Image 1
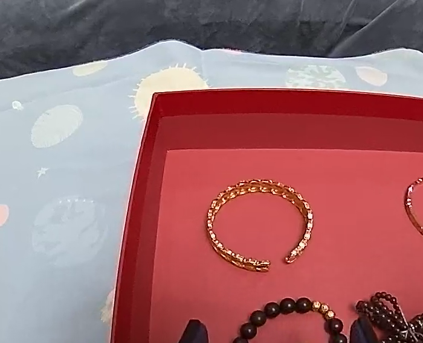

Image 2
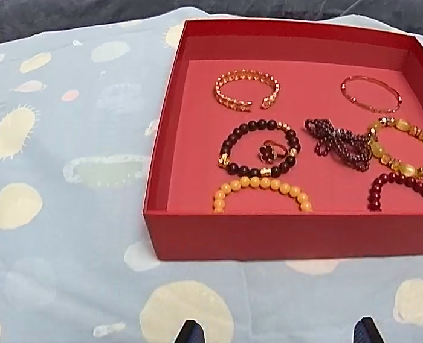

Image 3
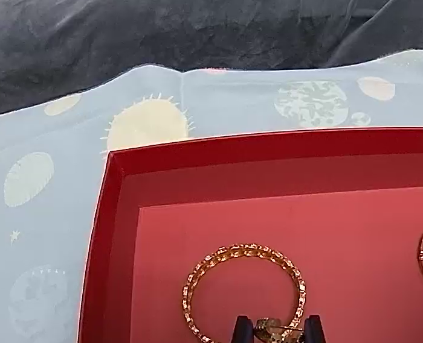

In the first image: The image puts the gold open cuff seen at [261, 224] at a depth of 0.206 m.
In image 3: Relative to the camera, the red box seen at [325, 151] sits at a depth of 0.179 m.
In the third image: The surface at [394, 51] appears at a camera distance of 0.648 m.
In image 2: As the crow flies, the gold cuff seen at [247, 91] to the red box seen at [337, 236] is 0.184 m.
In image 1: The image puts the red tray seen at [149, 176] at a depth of 0.200 m.
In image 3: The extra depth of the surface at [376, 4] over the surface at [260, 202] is 0.385 m.
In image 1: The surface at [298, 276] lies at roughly 0.184 m from the camera.
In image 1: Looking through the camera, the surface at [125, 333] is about 0.135 m away.
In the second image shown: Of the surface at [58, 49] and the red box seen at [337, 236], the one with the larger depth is the surface at [58, 49].
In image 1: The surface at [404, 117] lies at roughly 0.215 m from the camera.
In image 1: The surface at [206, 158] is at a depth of 0.239 m.
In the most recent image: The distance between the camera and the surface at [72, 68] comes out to 0.679 m.
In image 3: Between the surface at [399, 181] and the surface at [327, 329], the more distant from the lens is the surface at [399, 181].
